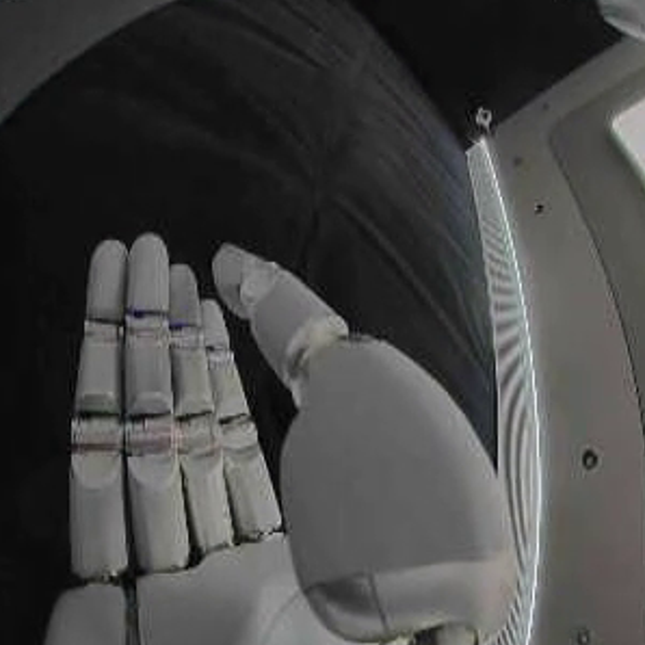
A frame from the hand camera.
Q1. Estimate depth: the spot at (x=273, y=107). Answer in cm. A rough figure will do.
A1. About 98 centimeters.

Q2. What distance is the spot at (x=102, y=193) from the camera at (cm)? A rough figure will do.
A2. About 55 centimeters.

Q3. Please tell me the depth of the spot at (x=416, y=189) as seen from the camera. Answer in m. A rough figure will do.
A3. About 1.51 meters.

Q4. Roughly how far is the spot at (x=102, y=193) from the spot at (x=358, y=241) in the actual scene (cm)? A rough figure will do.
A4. About 83 centimeters.

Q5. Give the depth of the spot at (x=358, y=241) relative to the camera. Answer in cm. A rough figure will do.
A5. About 108 centimeters.

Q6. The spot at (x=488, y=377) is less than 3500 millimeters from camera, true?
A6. Yes.

